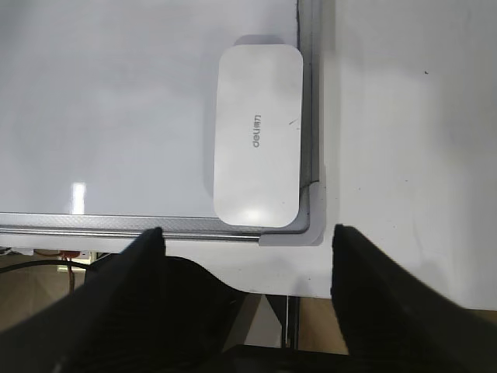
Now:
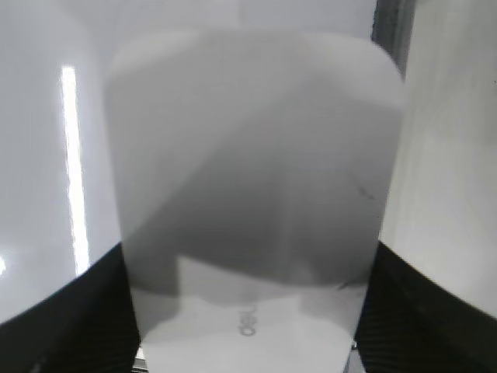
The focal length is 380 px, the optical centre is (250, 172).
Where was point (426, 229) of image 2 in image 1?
[353, 104]
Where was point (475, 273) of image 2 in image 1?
[396, 137]
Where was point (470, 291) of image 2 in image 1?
[395, 152]
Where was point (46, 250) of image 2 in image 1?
[60, 148]
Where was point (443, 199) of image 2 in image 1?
[361, 79]
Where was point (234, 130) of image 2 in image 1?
out of view
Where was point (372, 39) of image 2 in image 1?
out of view
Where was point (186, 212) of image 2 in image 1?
out of view
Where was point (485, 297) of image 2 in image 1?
[408, 156]
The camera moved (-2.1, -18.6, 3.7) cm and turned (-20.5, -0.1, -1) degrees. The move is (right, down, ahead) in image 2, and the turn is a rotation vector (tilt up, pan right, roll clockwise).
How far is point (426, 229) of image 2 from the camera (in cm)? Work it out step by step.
Same point in image 1: (353, 104)
Lens distortion: small
Without the rotation = (353, 104) rotated by (20.5, 0.1, 1) degrees = (371, -51)
Parallax in y = -51 - 229 = -280 px
Pixels from centre = -51 - 172 = -223 px
Depth = (focal length * move down - pixels from centre * move ahead) / parallax = (380 * (-18.6) - (-223) * 3.7) / (-280) = (-7068 - (-825.1)) / (-280) = -6242.9 / (-280) = 22.3 cm
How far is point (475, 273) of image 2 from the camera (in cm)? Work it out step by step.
Same point in image 1: (396, 137)
Lens distortion: small
Without the rotation = (396, 137) rotated by (20.5, 0.1, 1) degrees = (414, -8)
Parallax in y = -8 - 273 = -281 px
Pixels from centre = -8 - 172 = -180 px
Depth = (focal length * move down - pixels from centre * move ahead) / parallax = (380 * (-18.6) - (-180) * 3.7) / (-281) = (-7068 - (-666)) / (-281) = -6402 / (-281) = 22.8 cm
